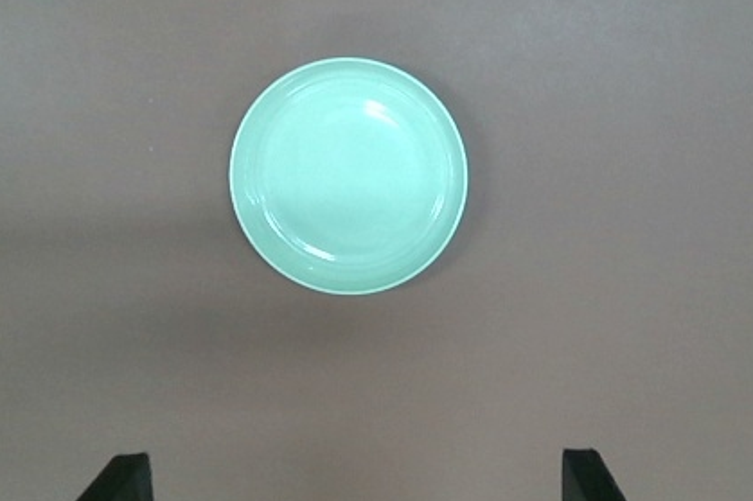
> Estimate the sideways and vertical offset of the mint green plate located at [349, 175] from the gripper's line of sight. Round it. Write numbers in words.
left three centimetres and up four centimetres
> how much further forward from the jaw tips to the mint green plate located at [349, 175]
Round it. Write numbers in words.
forty-four centimetres
